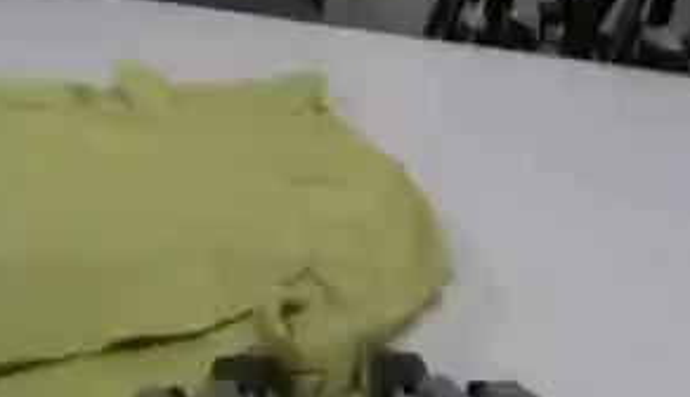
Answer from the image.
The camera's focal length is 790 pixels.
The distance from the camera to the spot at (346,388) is 300 millimeters.
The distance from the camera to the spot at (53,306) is 314 millimeters.
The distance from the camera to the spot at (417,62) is 632 millimeters.
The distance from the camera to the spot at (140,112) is 488 millimeters.
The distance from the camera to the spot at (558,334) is 347 millimeters.
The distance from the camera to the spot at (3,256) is 342 millimeters.
